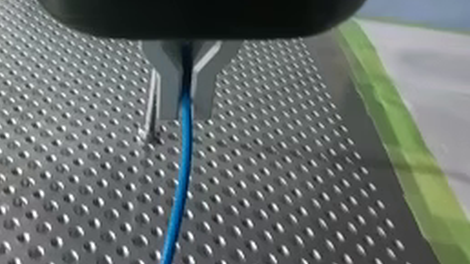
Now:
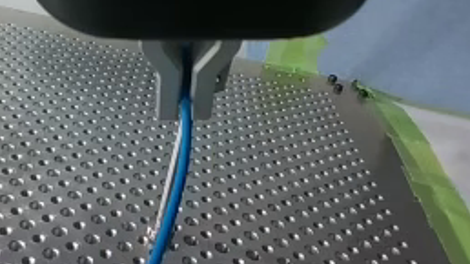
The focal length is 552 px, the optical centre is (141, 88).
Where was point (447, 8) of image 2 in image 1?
out of view
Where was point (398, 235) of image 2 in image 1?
[339, 122]
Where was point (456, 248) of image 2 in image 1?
[386, 128]
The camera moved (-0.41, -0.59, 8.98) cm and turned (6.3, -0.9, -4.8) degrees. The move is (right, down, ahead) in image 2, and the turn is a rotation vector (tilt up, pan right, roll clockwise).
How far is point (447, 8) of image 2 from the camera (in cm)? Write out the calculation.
In image 1: out of view, so can't triangulate
Depth by eye ≈ 94.8 cm
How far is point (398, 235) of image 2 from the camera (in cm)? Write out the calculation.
In image 1: (339, 122)
Lens distortion: small
Without the rotation = (339, 122) rotated by (-6.3, 0.9, 4.8) degrees = (346, 201)
Shift in x = 346 - 398 = -52 px
Pixels from centre = 346 - 141 = 205 px
Depth = (focal length · move right - pixels from centre · move ahead) / shift = (552 · (-0.41) - 205 · 8.98) / (-52) = (-226.32 - 1840.9) / (-52) = -2067.22 / (-52) = 39.8 cm
